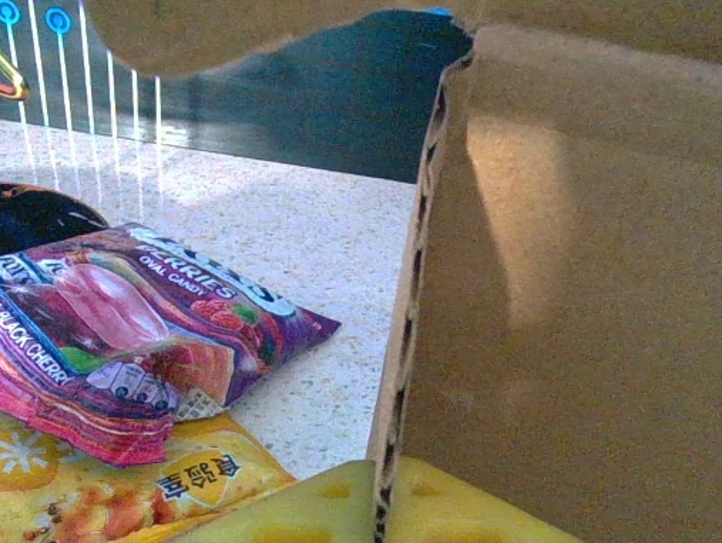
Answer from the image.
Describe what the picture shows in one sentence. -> A close-up view shows a brown cardboard box on the right, with a purple candy bag and a yellow packet on a speckled white surface to the left.
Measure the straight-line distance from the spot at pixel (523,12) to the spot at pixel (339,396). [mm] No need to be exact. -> About 230 mm, straight-line.
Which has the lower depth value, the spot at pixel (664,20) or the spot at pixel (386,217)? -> The spot at pixel (664,20) is closest.
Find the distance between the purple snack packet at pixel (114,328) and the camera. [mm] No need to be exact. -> About 214 mm from the camera.
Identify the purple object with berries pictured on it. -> It is a bag of berry-flavoured oval candy.
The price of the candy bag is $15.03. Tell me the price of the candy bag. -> The candy bag costs $15.03.
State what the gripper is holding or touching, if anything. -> The yellow gripper fingers appear to be gripping the edge of a cardboard wall.
